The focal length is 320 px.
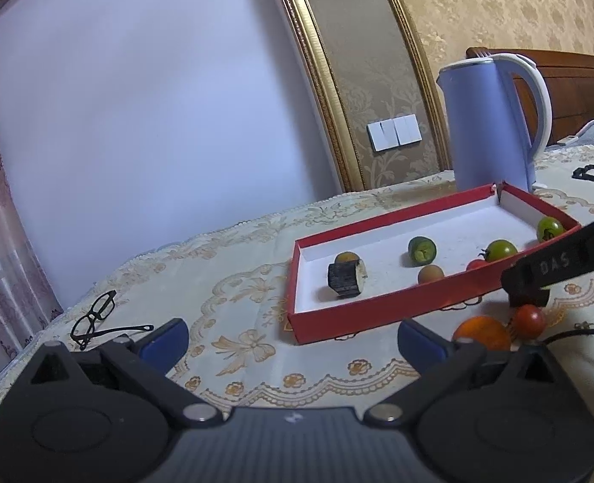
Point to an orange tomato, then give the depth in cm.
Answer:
[482, 333], 17.5 cm

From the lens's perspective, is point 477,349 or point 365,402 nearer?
point 477,349

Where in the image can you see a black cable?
[591,331]

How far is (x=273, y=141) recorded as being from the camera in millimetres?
999

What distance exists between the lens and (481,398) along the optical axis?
0.058 m

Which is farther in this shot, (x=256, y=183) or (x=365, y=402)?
(x=256, y=183)

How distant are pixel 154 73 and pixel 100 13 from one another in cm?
39.6

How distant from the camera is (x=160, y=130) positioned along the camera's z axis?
945mm

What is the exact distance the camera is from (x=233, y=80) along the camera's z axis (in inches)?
36.56

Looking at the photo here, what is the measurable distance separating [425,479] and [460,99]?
510 mm

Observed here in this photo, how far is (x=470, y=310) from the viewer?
0.244 meters

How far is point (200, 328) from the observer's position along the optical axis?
0.357 metres

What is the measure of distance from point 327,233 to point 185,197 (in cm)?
72.3

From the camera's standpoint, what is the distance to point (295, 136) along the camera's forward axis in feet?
3.284

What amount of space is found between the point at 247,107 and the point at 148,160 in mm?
375

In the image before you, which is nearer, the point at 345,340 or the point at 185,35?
the point at 345,340

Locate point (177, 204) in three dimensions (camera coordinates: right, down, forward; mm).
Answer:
(-402, -125, 1015)

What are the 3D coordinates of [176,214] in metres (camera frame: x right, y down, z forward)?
(-0.407, -0.094, 1.023)

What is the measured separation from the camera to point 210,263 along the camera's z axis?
0.569 meters
